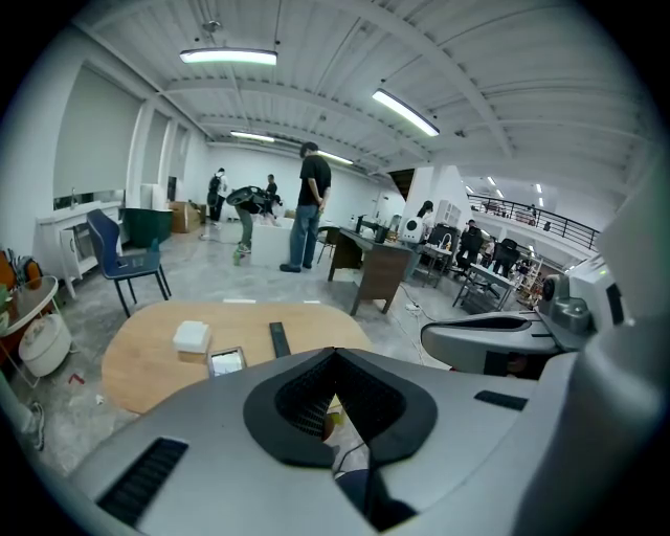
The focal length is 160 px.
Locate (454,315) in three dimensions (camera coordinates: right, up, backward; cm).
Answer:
(177.9, -68.1, -192.0)

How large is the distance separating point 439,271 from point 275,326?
3.52 meters

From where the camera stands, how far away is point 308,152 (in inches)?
67.63

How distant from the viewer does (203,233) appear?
113.78 inches

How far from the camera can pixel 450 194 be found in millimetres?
3721

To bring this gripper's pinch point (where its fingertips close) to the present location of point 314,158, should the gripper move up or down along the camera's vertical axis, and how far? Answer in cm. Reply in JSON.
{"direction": "up", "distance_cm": 139.4}

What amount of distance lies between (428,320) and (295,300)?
61.64 inches

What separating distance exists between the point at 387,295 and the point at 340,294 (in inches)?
22.42

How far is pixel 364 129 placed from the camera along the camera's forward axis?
9.024 feet

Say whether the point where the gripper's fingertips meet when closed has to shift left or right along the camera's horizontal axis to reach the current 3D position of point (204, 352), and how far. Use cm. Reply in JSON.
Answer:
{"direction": "left", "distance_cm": 40.7}

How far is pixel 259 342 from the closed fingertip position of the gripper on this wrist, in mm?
507

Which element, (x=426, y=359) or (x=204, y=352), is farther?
(x=426, y=359)

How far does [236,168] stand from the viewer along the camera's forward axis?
4.00 m

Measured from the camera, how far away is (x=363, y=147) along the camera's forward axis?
12.114 ft

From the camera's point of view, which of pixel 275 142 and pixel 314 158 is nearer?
pixel 314 158

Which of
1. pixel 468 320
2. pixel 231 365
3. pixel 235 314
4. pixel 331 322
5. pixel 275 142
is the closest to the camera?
pixel 468 320

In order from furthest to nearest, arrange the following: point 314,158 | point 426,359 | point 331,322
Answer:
point 314,158 → point 426,359 → point 331,322

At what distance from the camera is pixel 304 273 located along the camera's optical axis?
2.19m

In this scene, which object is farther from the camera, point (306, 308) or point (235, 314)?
point (306, 308)

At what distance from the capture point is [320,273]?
2319mm

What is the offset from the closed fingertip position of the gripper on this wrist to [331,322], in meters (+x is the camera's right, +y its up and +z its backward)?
(-0.015, -0.190, -0.579)

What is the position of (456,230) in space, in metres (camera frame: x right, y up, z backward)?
(2.701, 0.834, -2.872)

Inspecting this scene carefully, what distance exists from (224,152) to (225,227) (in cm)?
259.2

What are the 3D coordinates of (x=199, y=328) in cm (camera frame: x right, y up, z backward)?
(-41.5, -18.5, -38.9)

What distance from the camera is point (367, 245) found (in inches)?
52.32

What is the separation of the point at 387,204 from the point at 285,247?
469.1 cm

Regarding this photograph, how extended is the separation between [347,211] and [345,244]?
3796 mm
